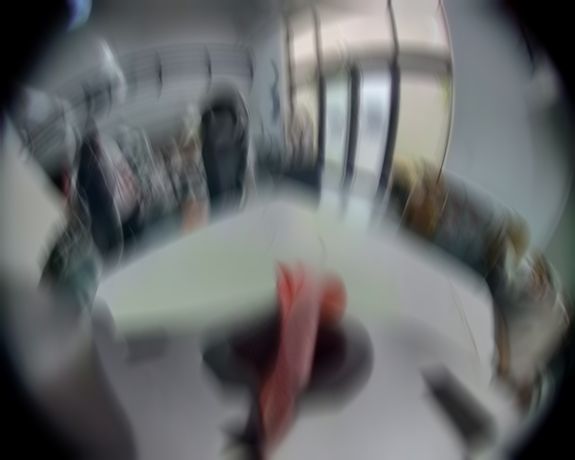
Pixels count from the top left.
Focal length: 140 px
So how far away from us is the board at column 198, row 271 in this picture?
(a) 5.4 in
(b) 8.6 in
b

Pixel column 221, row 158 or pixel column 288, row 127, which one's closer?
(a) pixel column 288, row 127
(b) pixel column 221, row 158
b

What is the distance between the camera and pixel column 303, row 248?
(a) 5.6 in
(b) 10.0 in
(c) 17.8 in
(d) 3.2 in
b

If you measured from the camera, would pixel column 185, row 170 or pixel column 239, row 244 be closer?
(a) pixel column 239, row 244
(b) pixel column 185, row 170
a

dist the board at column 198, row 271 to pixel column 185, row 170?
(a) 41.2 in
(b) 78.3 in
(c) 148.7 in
b

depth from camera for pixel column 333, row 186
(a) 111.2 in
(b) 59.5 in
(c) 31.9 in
a

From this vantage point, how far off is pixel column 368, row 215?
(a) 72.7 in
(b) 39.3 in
a

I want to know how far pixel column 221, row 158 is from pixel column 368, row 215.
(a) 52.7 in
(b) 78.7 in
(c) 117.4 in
b

